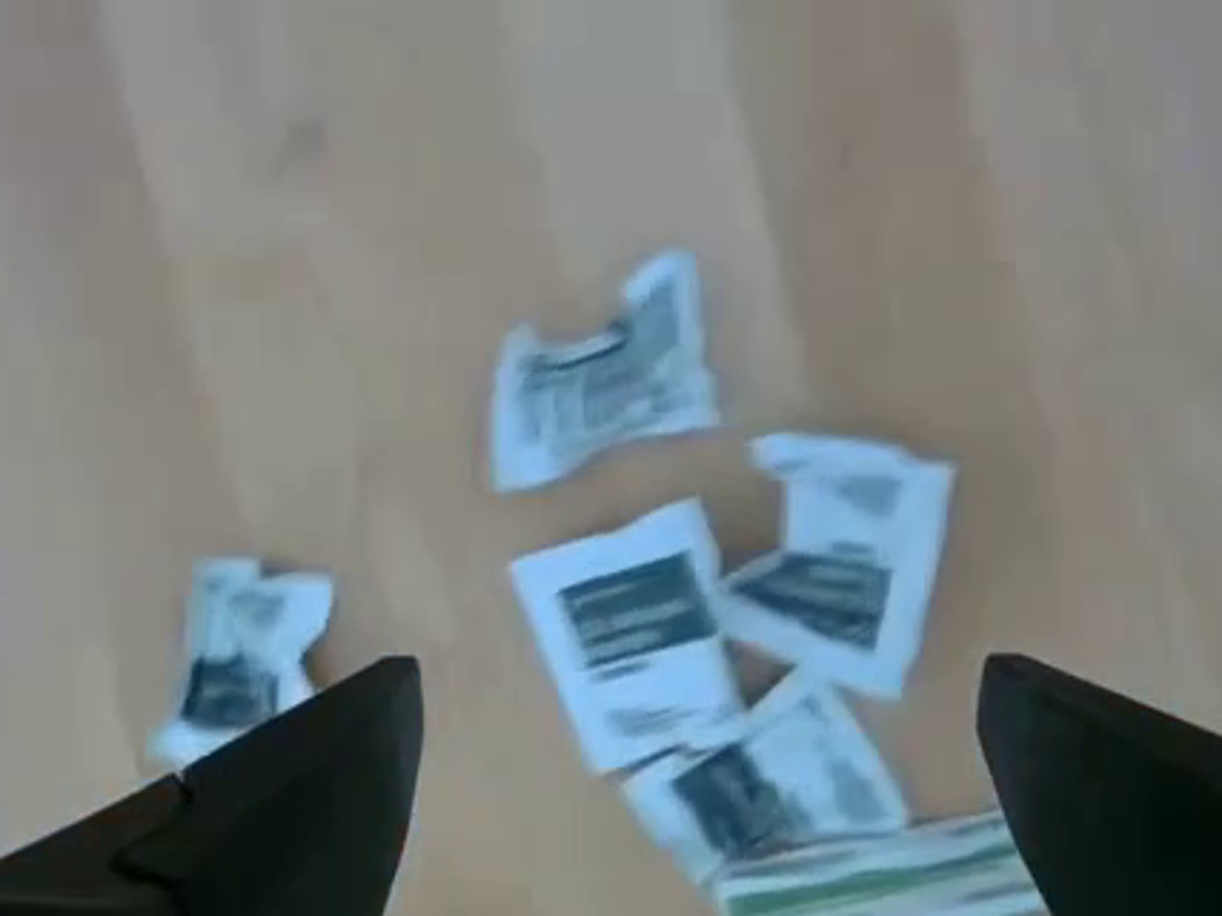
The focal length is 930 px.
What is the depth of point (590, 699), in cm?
21.9
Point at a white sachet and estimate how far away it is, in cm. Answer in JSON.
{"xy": [256, 616], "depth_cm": 22.5}
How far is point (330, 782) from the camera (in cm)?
8.0
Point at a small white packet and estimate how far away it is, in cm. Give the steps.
Location: (791, 788)
Opposite edges: (675, 860), (866, 739)
Span in pixels = √((866 − 675)² + (860 − 739)²) = 226 px
Physical span ≈ 5.3 cm
Depth = focal length × physical span ÷ span in pixels = 930 × 5.3 ÷ 226 = 21.8 cm
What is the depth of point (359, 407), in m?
0.220
